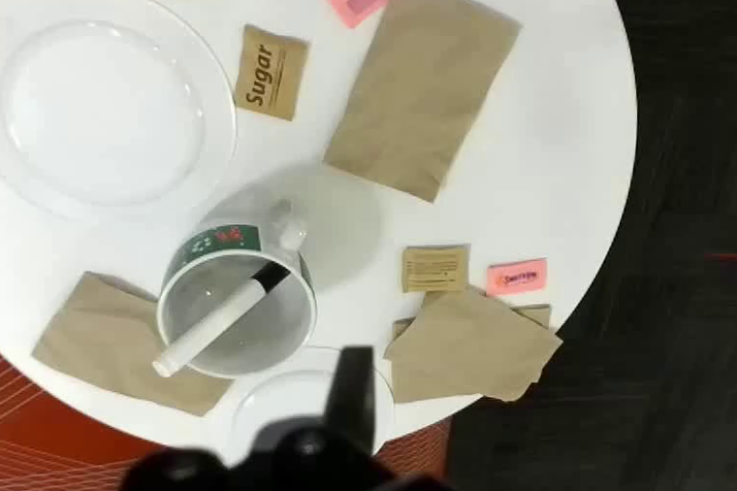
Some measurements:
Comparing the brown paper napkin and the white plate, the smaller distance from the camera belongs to the white plate.
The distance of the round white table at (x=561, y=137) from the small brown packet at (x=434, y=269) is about 16.7 cm.
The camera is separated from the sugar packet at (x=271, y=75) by 54.9 cm.
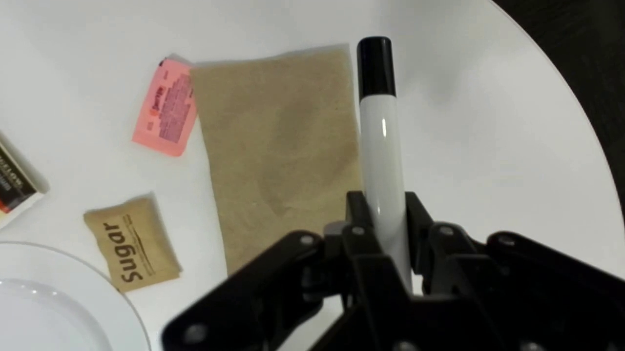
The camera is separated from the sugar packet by 25.2 cm.
